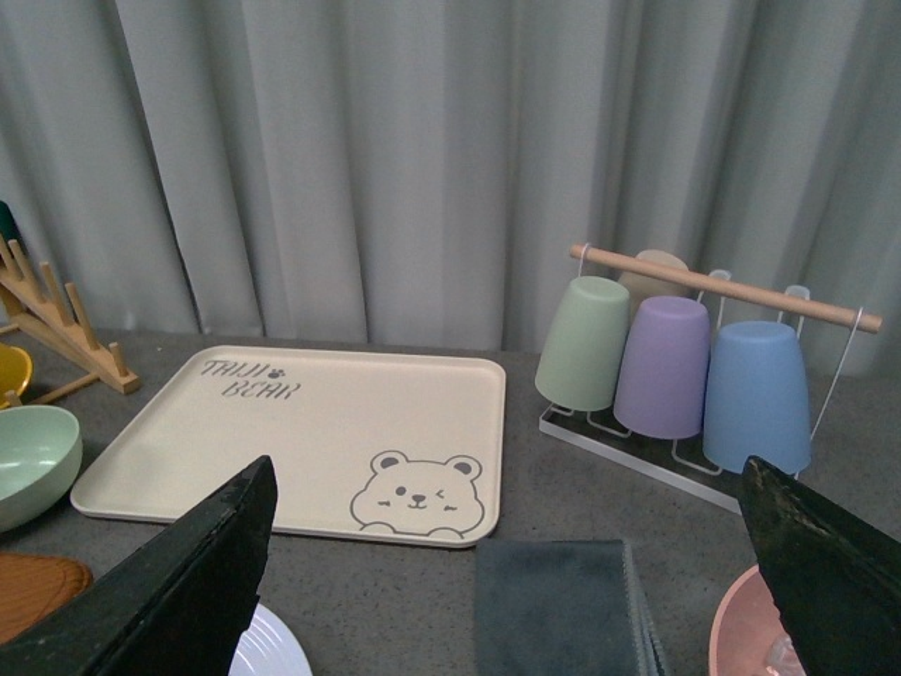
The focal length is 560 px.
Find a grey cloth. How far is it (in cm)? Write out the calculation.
Location: (556, 607)
Edge pixels: (475, 607), (648, 607)
Size in pixels = 648 - 475 = 173 px
Actual size ≈ 11.9 cm
Distance from the camera = focal length * actual size / size in pixels = 560 * 11.9 / 173 = 38.5 cm
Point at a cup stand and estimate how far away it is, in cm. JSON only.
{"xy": [645, 461], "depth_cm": 51.4}
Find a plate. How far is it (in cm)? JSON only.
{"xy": [269, 652], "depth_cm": 34.2}
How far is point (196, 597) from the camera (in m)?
0.07
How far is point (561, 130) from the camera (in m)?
0.59
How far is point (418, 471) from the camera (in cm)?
51.5
